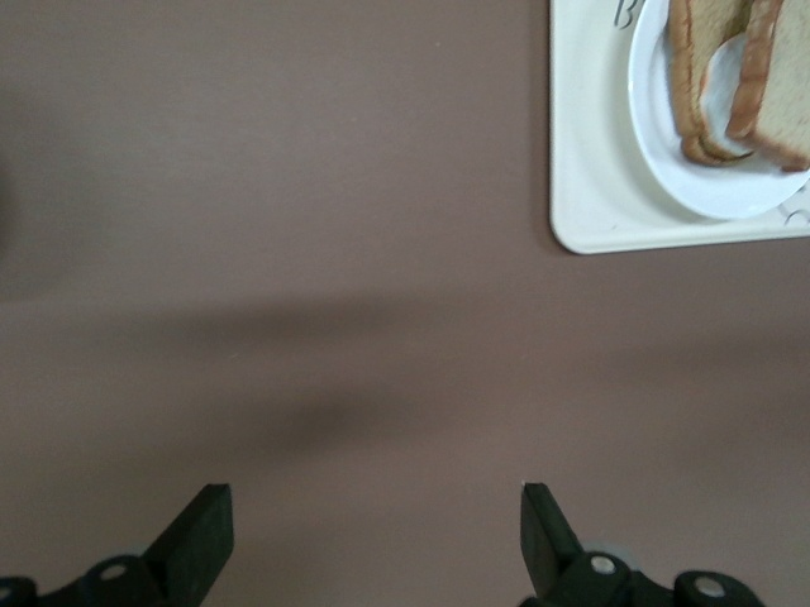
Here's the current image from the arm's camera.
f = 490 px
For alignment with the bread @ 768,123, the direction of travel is right.
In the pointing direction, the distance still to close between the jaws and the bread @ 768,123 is 0.24 m.
